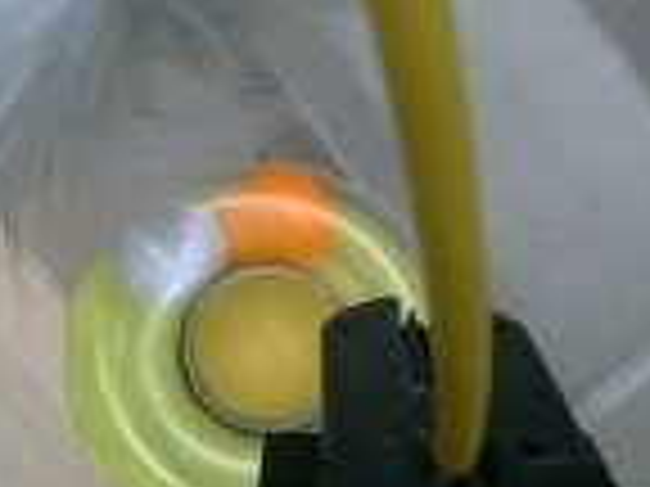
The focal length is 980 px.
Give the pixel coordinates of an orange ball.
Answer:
(277, 218)

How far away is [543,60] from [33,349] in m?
0.28

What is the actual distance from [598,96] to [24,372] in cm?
31.1

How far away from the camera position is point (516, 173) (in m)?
0.49

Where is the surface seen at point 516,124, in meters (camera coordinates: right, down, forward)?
(0.095, -0.059, 0.495)

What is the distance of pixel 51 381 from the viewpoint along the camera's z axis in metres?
0.44

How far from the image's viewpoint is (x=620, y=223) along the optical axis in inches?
19.69

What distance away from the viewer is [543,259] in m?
0.49

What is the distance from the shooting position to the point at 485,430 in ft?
0.27

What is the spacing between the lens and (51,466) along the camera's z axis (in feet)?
1.44

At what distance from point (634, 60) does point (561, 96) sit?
0.04m

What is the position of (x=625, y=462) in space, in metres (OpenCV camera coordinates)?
(0.132, 0.096, 0.424)

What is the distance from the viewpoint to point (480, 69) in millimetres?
494

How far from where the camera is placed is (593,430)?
1.558ft

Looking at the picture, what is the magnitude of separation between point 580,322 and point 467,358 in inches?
16.97
